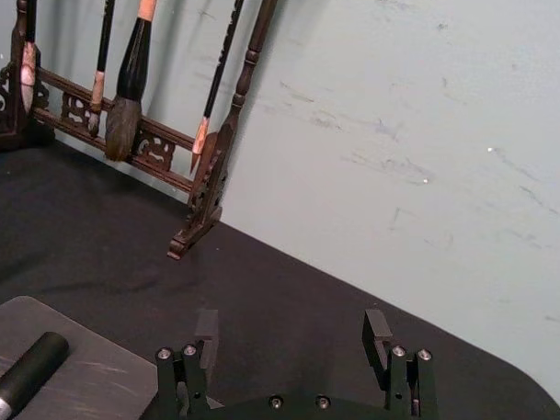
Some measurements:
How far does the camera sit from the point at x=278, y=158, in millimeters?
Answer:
402
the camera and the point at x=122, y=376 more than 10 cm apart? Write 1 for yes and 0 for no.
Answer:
1
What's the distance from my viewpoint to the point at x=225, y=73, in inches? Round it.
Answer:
15
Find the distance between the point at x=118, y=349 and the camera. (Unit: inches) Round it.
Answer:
10
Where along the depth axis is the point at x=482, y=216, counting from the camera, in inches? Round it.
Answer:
14
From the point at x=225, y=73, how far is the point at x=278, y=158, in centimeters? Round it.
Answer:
11
